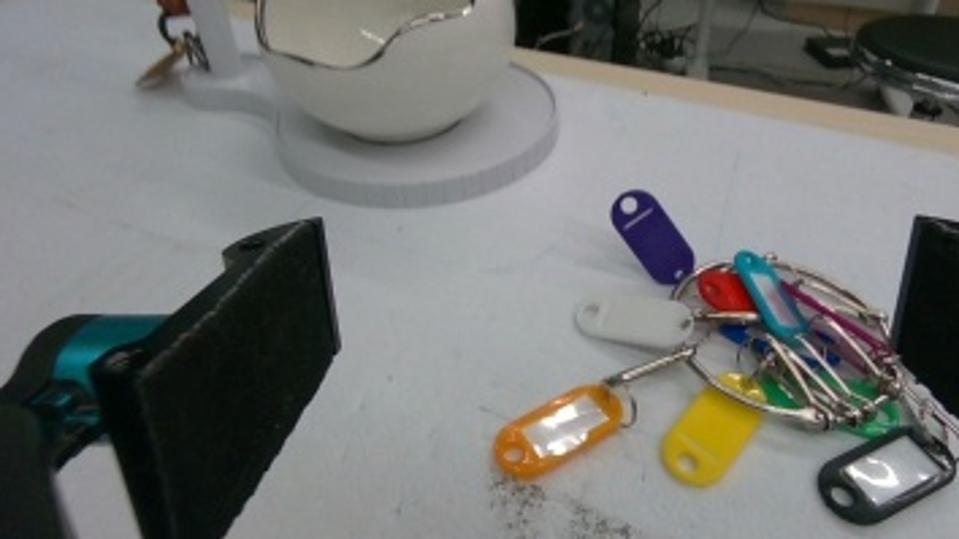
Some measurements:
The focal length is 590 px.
- Looking at the frame, which way is the white tag seen at (643, 320) from the purple tag seen at (643, 223), up or down?
- down
- Does the white tag seen at (643, 320) need to move down or up in the image so that it reaches the yellow tag seen at (702, 442)?
- down
- Is the measured width of the purple tag seen at (643, 223) above 0.4 in? Answer yes or no.
- yes
